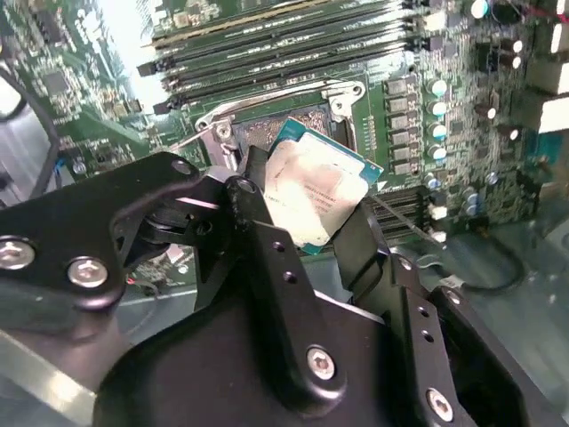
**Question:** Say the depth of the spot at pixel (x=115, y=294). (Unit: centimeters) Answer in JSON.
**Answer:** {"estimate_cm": 6.3}

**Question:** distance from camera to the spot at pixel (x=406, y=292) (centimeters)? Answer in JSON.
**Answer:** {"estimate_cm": 10.2}

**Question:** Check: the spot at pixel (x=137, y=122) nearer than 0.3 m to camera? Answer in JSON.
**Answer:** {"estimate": true}

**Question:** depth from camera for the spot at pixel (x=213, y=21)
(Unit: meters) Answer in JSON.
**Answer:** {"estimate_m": 0.185}

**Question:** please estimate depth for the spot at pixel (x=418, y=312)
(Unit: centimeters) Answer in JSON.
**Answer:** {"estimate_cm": 9.5}

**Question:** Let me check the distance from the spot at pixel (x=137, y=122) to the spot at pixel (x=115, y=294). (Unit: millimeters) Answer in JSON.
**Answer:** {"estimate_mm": 176}

